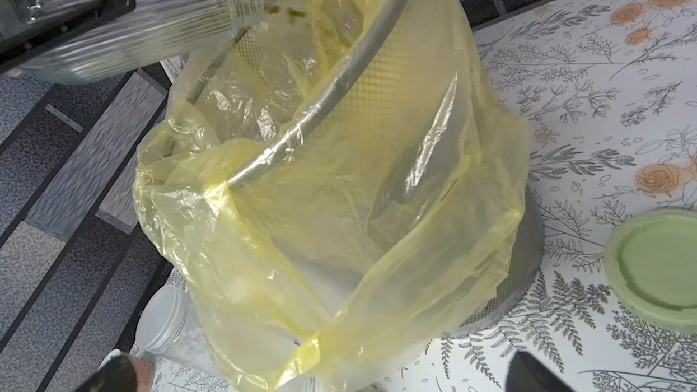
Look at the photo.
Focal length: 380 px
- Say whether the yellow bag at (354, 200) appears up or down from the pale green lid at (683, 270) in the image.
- up
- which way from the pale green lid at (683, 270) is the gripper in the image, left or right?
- left
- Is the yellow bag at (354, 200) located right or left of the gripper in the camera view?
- right
